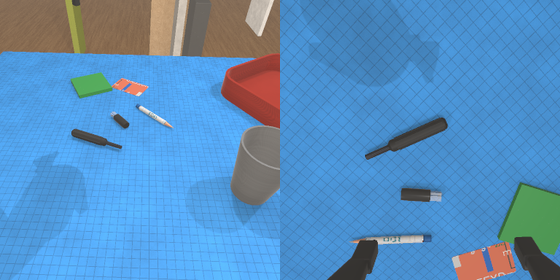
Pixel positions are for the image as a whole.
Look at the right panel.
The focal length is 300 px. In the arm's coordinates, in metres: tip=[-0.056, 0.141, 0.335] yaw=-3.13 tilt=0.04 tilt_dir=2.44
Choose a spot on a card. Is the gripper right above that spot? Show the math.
Card: pixel (483, 264)
Where the gripper would land: (431, 137)
Offset right in the picture ≈ 0.074 m
Offset up in the picture ≈ -0.191 m
Picture right, in the arm's axes = (cos(yaw), sin(yaw)) = (cos(-3.13), sin(-3.13)) = (-1.000, -0.012)
Picture up, in the arm's axes = (-sin(yaw), cos(yaw)) = (0.012, -1.000)
Move = offset right · picture right + offset up · picture up = 0.074 · (-1.000, -0.012) + (-0.191) · (0.012, -1.000) = (-0.076, 0.190) m
Goal = tip + move = (-0.056, 0.141) + (-0.076, 0.190) = (-0.132, 0.331) m
Distance to move = √((-0.076)² + 0.190²) = 0.205 m
Lined up (within 0.02 m)? 0.205 ≥ 0.02, so no
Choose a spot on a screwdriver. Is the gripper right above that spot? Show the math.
Screwdriver: pixel (411, 137)
Where the gripper would land: (431, 137)
Offset right in the picture ≈ -0.025 m
Offset up in the picture ≈ 0.004 m
Picture right, in the arm's axes = (cos(yaw), sin(yaw)) = (cos(-3.13), sin(-3.13)) = (-1.000, -0.012)
Picture up, in the arm's axes = (-sin(yaw), cos(yaw)) = (0.012, -1.000)
Move = offset right · picture right + offset up · picture up = -0.025 · (-1.000, -0.012) + 0.004 · (0.012, -1.000) = (0.025, -0.004) m
Goal = tip + move = (-0.056, 0.141) + (0.025, -0.004) = (-0.031, 0.137) m
Distance to move = √(0.025² + (-0.004)²) = 0.025 m
Lined up (within 0.02 m)? 0.025 ≥ 0.02, so no
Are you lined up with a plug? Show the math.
Plug: pixel (420, 195)
Where the gripper would land: (431, 137)
Offset right in the picture ≈ -0.017 m
Offset up in the picture ≈ -0.075 m
Picture right, in the arm's axes = (cos(yaw), sin(yaw)) = (cos(-3.13), sin(-3.13)) = (-1.000, -0.012)
Picture up, in the arm's axes = (-sin(yaw), cos(yaw)) = (0.012, -1.000)
Move = offset right · picture right + offset up · picture up = -0.017 · (-1.000, -0.012) + (-0.075) · (0.012, -1.000) = (0.016, 0.075) m
Goal = tip + move = (-0.056, 0.141) + (0.016, 0.075) = (-0.040, 0.216) m
Distance to move = √(0.016² + 0.075²) = 0.077 m
Lined up (within 0.02 m)? 0.077 ≥ 0.02, so no
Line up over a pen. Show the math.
Pen: pixel (398, 239)
Where the gripper would land: (431, 137)
Offset right in the picture ≈ -0.048 m
Offset up in the picture ≈ -0.140 m
Picture right, in the arm's axes = (cos(yaw), sin(yaw)) = (cos(-3.13), sin(-3.13)) = (-1.000, -0.012)
Picture up, in the arm's axes = (-sin(yaw), cos(yaw)) = (0.012, -1.000)
Move = offset right · picture right + offset up · picture up = -0.048 · (-1.000, -0.012) + (-0.140) · (0.012, -1.000) = (0.046, 0.141) m
Goal = tip + move = (-0.056, 0.141) + (0.046, 0.141) = (-0.010, 0.282) m
Distance to move = √(0.046² + 0.141²) = 0.148 m
Lined up to begin with (within 0.02 m)? 0.148 ≥ 0.02, so no
